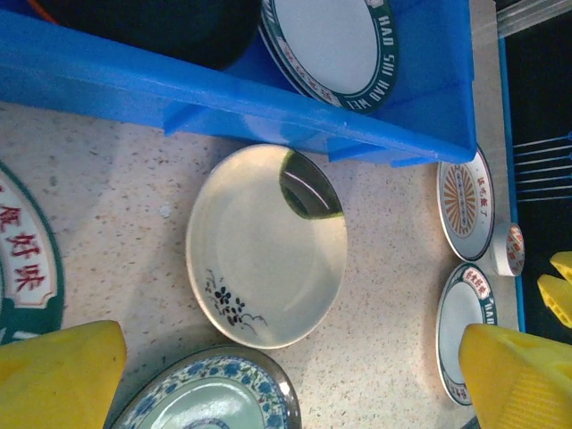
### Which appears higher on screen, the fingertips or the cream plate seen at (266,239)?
In the picture, the cream plate seen at (266,239) appears higher than the fingertips.

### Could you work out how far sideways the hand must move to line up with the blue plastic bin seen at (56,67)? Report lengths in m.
0.078 meters left.

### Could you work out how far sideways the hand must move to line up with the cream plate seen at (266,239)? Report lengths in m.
0.020 meters left.

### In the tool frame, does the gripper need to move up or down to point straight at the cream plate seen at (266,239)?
Move down.

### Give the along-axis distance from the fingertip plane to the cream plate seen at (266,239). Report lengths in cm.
16.9 centimeters or so.

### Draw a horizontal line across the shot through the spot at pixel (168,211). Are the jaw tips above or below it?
The jaw tips appear below the spot at pixel (168,211) in the shot.

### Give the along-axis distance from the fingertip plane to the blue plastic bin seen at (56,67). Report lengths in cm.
About 5.4 centimeters along the axis.

